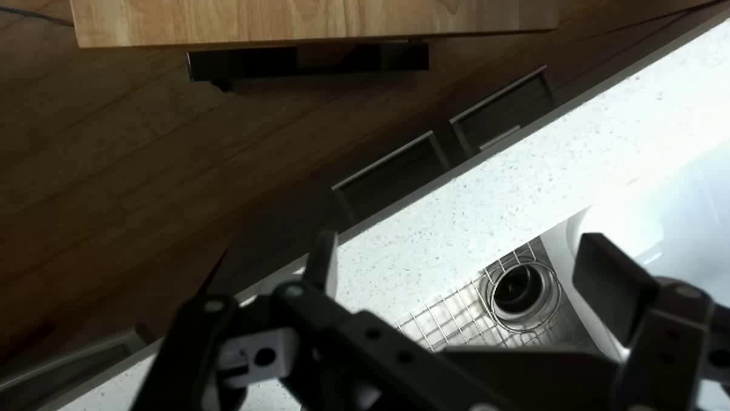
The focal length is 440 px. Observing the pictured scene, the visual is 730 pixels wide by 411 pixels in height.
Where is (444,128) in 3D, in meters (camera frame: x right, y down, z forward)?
(0.124, -0.121, 0.696)

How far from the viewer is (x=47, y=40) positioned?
45.92 inches

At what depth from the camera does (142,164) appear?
4.121 feet

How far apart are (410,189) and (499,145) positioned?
0.492 ft

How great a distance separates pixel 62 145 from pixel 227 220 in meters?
0.476

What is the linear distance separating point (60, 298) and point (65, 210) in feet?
0.844

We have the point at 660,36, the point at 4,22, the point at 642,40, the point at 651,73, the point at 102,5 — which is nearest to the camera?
the point at 651,73

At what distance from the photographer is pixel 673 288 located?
12.0cm

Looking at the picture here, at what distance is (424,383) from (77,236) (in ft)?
4.747

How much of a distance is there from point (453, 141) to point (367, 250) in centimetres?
31.7

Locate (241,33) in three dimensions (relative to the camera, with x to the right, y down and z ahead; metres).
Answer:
(-0.147, -0.205, 0.531)

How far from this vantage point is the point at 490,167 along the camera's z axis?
1.410 feet

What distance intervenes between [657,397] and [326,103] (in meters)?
1.273

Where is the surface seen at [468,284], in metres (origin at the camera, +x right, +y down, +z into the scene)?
(0.169, 0.129, 0.725)

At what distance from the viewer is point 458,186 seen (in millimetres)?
428

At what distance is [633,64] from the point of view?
460 mm

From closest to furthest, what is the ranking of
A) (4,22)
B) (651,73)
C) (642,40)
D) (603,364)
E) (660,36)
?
(603,364), (651,73), (660,36), (642,40), (4,22)

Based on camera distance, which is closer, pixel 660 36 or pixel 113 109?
pixel 660 36

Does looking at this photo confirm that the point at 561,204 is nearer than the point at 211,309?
No

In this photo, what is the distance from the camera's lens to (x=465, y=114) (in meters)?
0.669

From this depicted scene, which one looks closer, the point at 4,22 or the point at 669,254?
the point at 669,254

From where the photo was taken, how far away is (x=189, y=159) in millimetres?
1269

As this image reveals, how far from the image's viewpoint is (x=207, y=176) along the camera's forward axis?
1.284 metres
